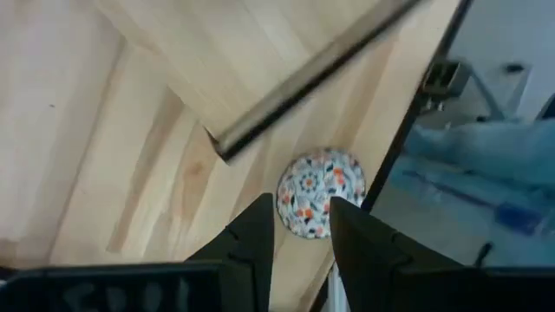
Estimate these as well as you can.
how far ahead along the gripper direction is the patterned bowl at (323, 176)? 26.3 cm.
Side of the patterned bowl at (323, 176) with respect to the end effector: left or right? Right.
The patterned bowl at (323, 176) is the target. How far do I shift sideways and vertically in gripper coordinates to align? 4.9 cm to the right / 10.2 cm down.
